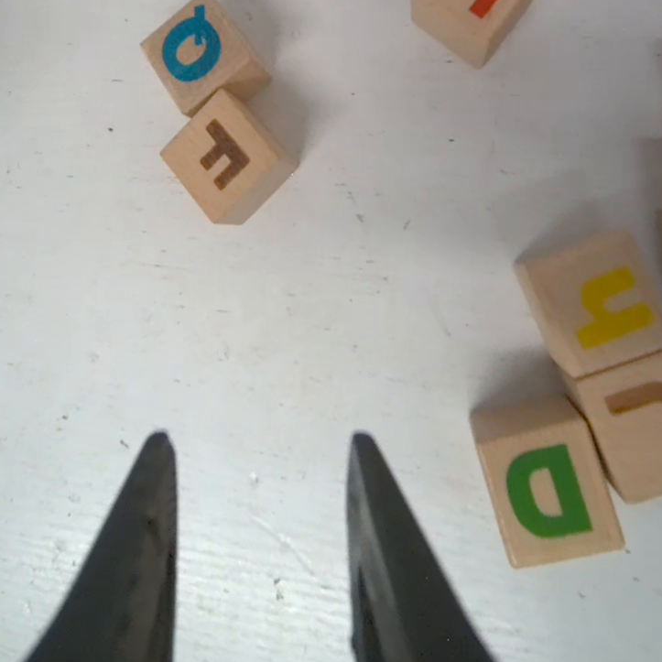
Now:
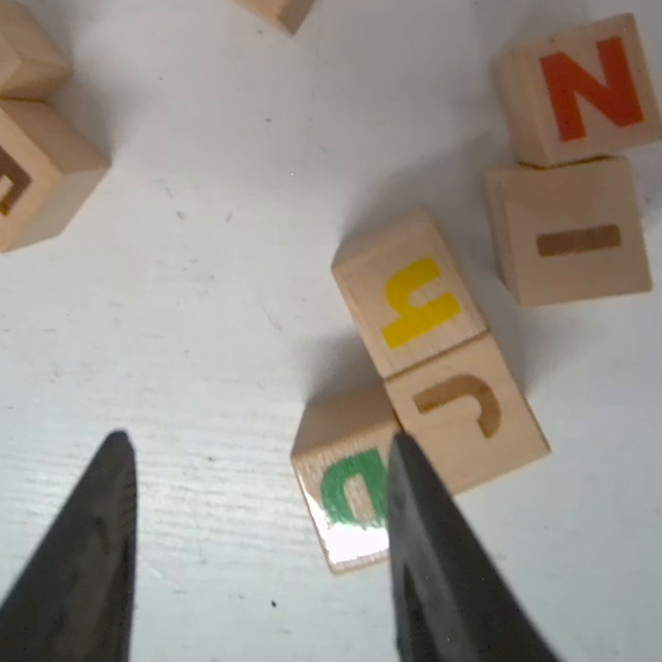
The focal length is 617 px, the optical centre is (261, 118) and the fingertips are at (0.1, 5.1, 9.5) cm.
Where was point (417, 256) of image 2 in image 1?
[614, 266]
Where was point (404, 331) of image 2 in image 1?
[597, 334]
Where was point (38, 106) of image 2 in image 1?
[243, 104]
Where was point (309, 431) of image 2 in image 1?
[483, 429]
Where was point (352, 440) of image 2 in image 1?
[541, 433]
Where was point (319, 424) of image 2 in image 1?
[491, 425]
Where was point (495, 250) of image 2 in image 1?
out of view
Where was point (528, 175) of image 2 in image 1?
out of view
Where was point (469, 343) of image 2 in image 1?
out of view
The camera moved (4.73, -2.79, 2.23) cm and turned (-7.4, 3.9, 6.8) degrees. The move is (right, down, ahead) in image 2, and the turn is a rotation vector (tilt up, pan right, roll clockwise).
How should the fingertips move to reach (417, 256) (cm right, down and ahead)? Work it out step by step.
Match in image 1: (614, 266)
Lens distortion: small
With the camera's turn undone = (614, 266) rotated by (7.4, -3.9, -6.8) degrees = (564, 142)
Shift in x = 564 - 417 = 147 px
Pixels from centre = 564 - 261 = 303 px
Depth = (focal length * move right - pixels from centre * move ahead) / shift = (617 * 4.73 - 303 * 2.23) / 147 = (2918.41 - 675.69) / 147 = 2242.72 / 147 = 15.3 cm
Right of the camera ~ 3.9 cm
Down from the camera ~ 3.2 cm
Offset = (right, down, depth) - fingertips = (3.9, 3.2, 15.3) - (0.1, 5.1, 9.5) = (3.8, -1.9, 5.8) cm
Between the fingers? no
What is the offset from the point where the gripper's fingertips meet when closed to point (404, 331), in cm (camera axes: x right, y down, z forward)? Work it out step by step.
Match in image 1: (597, 334)
Lens distortion: small
With the camera's turn undone = (597, 334) rotated by (7.4, -3.9, -6.8) degrees = (552, 207)
Shift in x = 552 - 404 = 148 px
Pixels from centre = 552 - 261 = 291 px
Depth = (focal length * move right - pixels from centre * move ahead) / shift = (617 * 4.73 - 291 * 2.23) / 148 = (2918.41 - 648.93) / 148 = 2269.48 / 148 = 15.3 cm
Right of the camera ~ 3.5 cm
Down from the camera ~ 4.9 cm
Offset = (right, down, depth) - fingertips = (3.5, 4.9, 15.3) - (0.1, 5.1, 9.5) = (3.4, -0.2, 5.8) cm
Between the fingers? no
